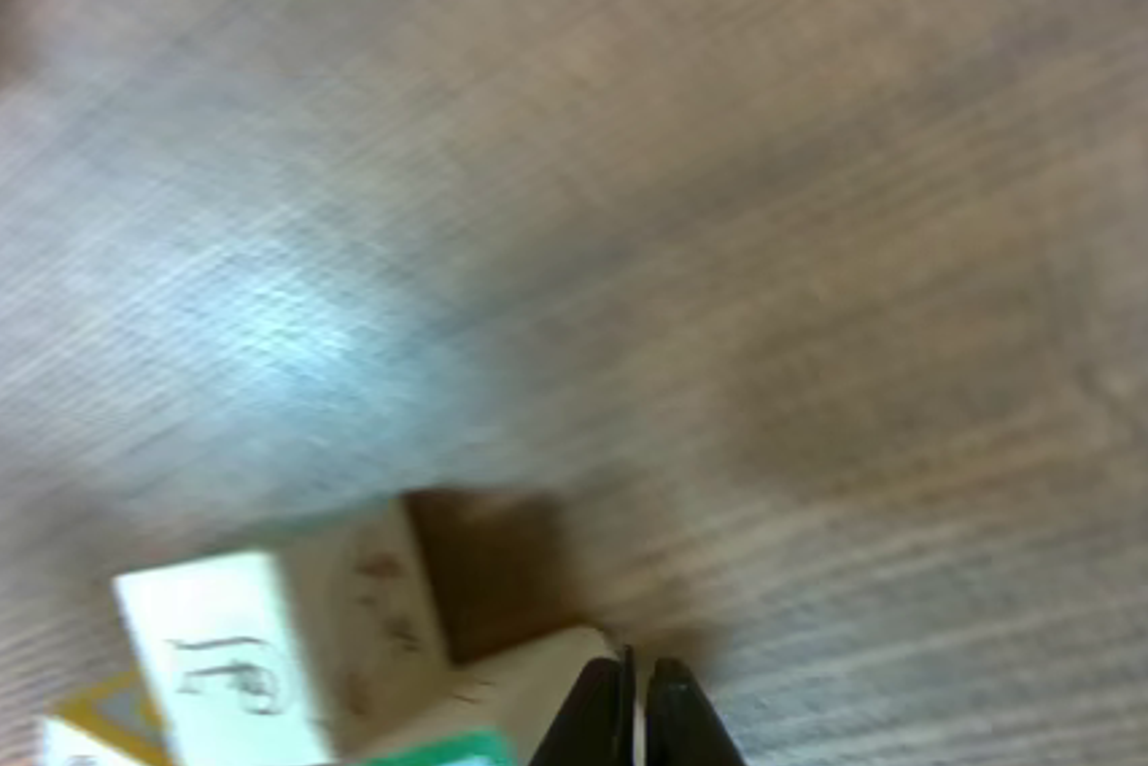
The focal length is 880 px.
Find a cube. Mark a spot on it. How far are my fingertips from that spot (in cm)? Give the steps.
Where the fingertips would meet: at (636, 700), depth ≈ 9.5 cm
Cube: at (284, 627), depth ≈ 11.2 cm
Ahead = object depth − fingertip depth = 11.2 − 9.5 = 1.7 cm
Right of the fingertips ≈ -4.5 cm
Down from the fingertips ≈ -0.3 cm
Total distance = √(ahead² + right² + down²) = √(1.7² + (-4.5)² + (-0.3)²) = 4.8 cm
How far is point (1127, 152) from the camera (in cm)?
9.7
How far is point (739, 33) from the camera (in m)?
0.11
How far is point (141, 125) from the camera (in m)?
0.15
